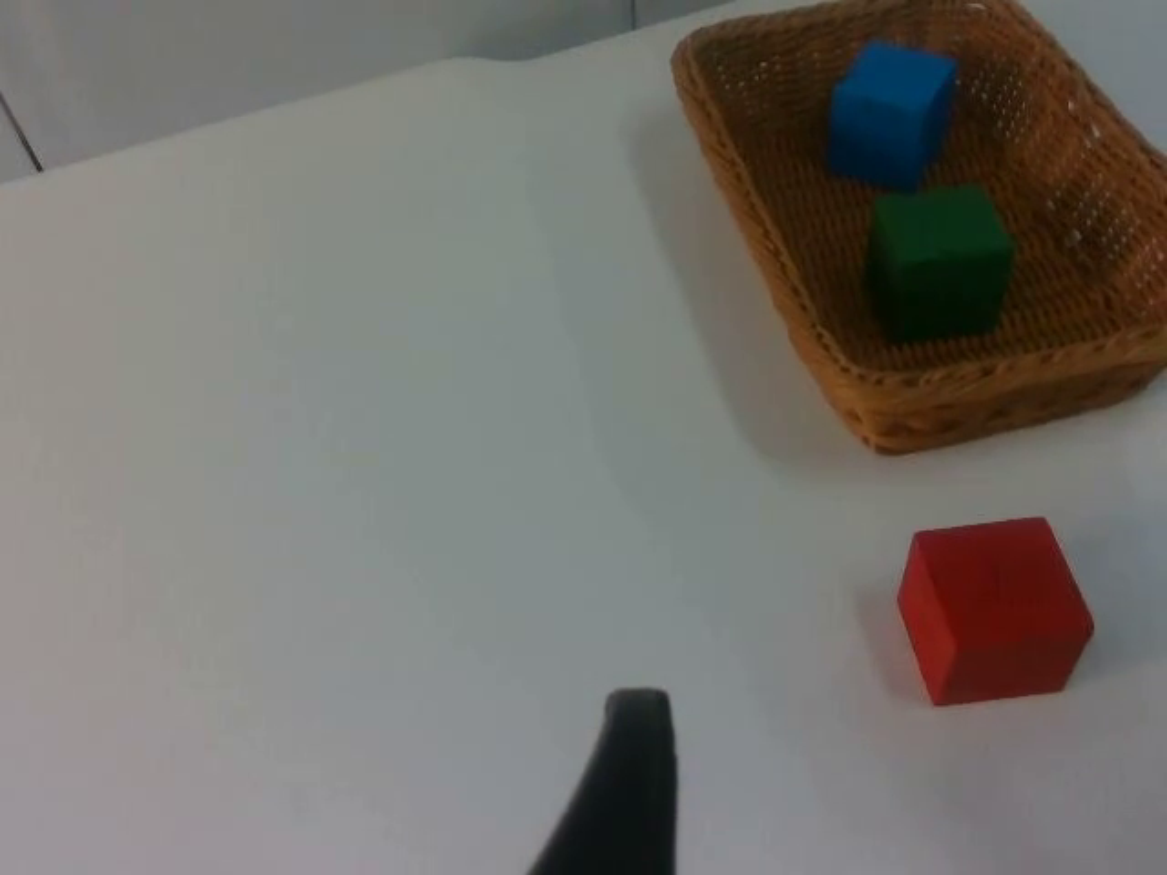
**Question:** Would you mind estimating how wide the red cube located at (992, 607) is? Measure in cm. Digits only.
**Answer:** 6.8

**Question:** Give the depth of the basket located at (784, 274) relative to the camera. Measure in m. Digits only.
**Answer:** 0.490

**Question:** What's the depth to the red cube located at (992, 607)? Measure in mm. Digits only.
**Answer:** 396

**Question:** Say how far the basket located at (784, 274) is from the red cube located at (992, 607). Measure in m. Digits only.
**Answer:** 0.173

